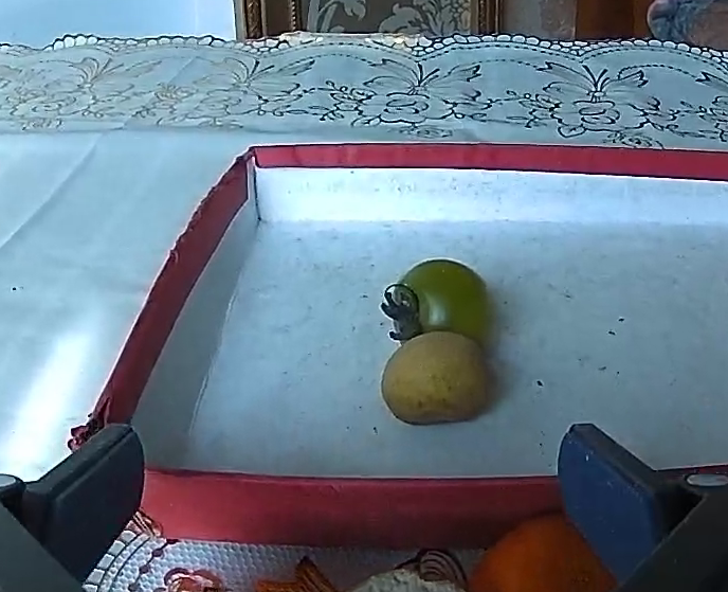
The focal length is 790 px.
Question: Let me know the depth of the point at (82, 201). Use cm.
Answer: 37.0 centimeters.

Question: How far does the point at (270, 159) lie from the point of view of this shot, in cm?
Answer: 33.1 centimeters.

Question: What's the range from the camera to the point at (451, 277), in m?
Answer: 0.248 meters.

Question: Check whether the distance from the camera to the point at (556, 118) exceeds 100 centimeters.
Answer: No.

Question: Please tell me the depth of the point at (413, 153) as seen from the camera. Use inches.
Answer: 13.1 inches.

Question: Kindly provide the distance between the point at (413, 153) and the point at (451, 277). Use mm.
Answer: 100 millimeters.

